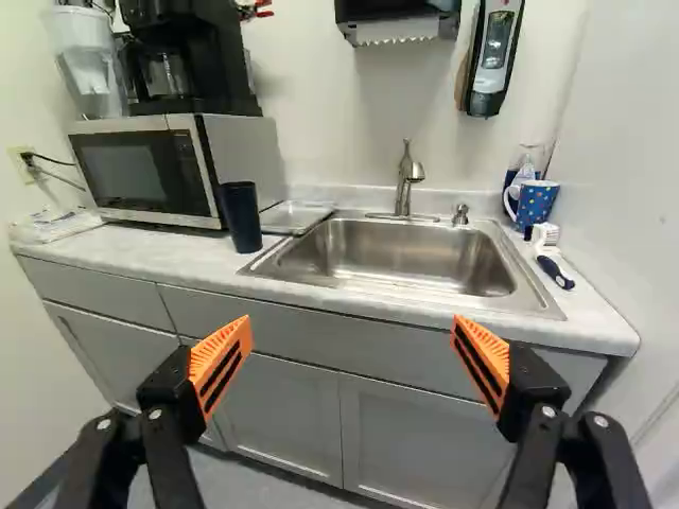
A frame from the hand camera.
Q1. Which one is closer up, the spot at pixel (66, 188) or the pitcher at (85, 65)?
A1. The pitcher at (85, 65).

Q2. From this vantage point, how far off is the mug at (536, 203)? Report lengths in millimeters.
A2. ~693 mm.

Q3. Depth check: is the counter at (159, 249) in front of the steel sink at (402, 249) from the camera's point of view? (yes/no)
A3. Yes.

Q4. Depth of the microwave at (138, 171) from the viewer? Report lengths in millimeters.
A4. ~705 mm.

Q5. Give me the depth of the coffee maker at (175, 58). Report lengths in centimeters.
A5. ~68.4 cm.

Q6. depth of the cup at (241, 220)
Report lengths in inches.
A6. ~24.1 in.

